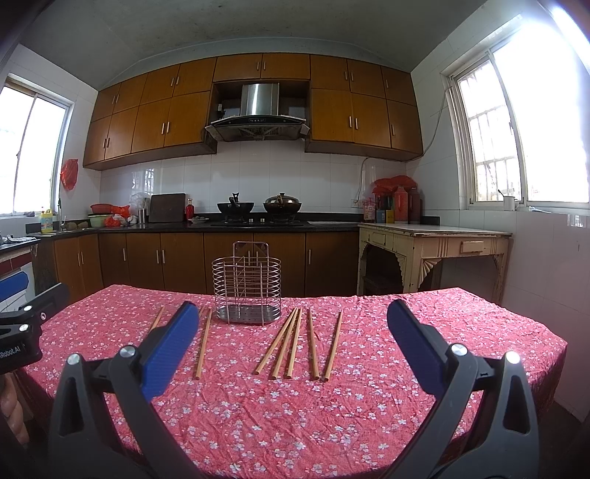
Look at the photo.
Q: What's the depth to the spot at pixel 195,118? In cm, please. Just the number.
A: 164.7
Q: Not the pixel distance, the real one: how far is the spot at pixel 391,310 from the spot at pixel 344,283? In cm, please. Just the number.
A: 164.2
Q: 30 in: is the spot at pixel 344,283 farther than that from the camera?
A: yes
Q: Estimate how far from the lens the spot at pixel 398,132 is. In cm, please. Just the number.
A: 177.8
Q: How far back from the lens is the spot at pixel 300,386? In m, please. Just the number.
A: 0.266
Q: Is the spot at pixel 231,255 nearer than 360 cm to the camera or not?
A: yes
